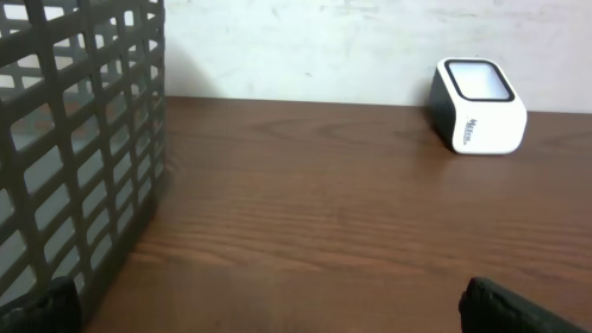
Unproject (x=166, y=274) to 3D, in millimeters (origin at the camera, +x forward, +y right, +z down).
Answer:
(306, -105, 87)

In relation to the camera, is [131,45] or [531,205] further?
[531,205]

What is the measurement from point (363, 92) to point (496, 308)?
54.7cm

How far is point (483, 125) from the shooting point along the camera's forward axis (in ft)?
1.59

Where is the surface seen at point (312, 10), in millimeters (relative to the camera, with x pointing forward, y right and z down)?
(537, 22, -217)

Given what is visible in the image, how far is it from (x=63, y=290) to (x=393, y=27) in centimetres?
55.4

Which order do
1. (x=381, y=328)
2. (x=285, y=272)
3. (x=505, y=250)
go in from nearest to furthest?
(x=381, y=328)
(x=285, y=272)
(x=505, y=250)

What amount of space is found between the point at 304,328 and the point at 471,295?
0.20 m

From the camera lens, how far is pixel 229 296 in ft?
0.96

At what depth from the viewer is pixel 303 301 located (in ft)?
0.97

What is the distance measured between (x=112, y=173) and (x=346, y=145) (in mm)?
311

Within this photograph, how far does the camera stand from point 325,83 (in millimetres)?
597

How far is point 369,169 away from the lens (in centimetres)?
46.0

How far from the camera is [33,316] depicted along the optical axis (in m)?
0.07

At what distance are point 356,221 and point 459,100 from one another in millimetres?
212

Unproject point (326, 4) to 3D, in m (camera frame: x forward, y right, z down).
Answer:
(0.533, 0.042, -0.223)

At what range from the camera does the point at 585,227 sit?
0.40 m

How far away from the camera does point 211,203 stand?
15.29 inches

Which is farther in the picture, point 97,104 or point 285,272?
point 285,272

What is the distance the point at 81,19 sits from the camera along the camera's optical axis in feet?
0.63

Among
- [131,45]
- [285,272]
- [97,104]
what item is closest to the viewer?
[97,104]

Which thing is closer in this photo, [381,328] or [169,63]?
[381,328]

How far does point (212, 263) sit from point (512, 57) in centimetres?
52.7
